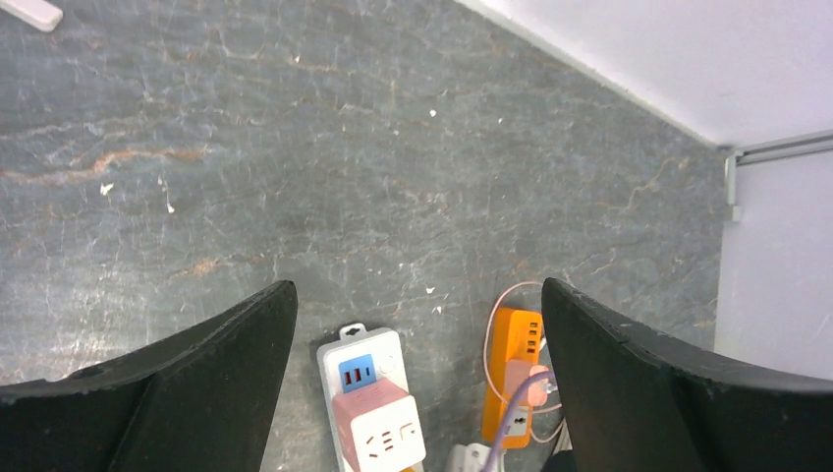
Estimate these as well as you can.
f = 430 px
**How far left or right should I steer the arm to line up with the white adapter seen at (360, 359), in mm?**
56 millimetres to the left

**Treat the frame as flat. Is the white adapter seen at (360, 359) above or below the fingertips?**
below

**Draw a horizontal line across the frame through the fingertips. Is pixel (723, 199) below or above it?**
above

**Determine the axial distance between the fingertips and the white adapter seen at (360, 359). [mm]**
83 millimetres

